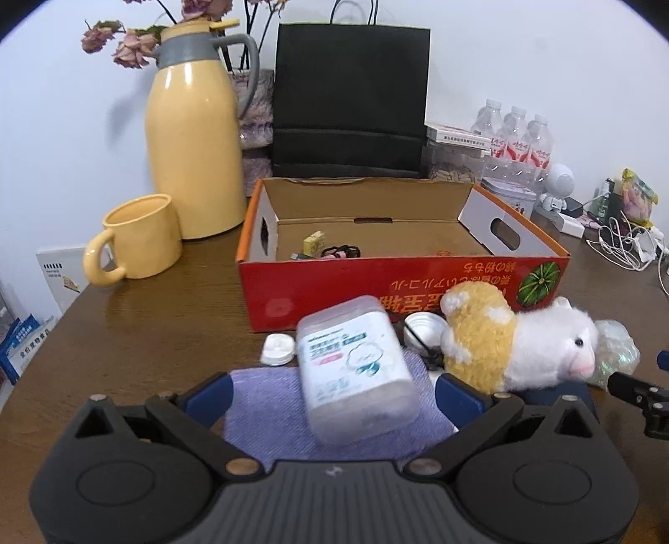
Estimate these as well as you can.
Prompt: Given the spot at pixel 279,150 and the spot at pixel 325,340, return the one closer to the camera.
Response: The spot at pixel 325,340.

Prompt: From where this photo was taken, how far away is the spot at pixel 133,337? (Unit: m)
Response: 0.253 metres.

Prompt: Which has more distance from the camera: the spot at pixel 133,396 or the spot at pixel 499,107?
Response: The spot at pixel 499,107.

Prompt: Estimate how far from the lens the spot at pixel 480,430 is. (Unit: m)
Response: 0.072 metres.

Prompt: Between the spot at pixel 499,107 and the spot at pixel 133,337, how far is it? (Unit: m)
Response: 0.703 metres.

Prompt: Is the spot at pixel 537,388 more distant from the camera than 0.08 metres? Write 1 for yes and 0 for no.
Response: 1

Prompt: what is distance between the spot at pixel 279,150 and the spot at pixel 480,430
(Unit: m)
Response: 0.528 metres.

